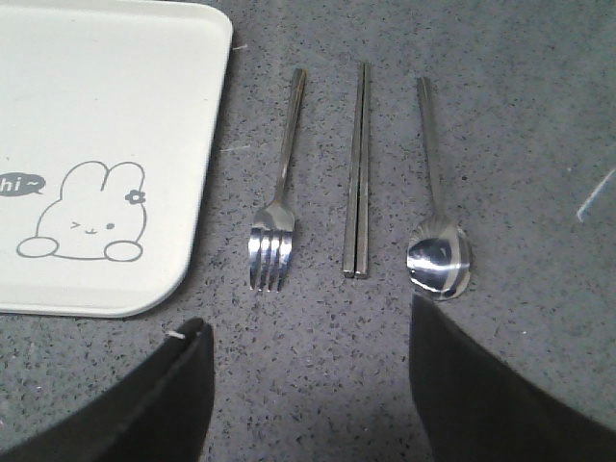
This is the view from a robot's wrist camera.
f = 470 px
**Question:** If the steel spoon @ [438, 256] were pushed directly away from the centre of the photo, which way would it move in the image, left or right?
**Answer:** Right.

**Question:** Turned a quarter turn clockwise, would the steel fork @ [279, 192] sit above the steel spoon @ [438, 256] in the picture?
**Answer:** Yes.

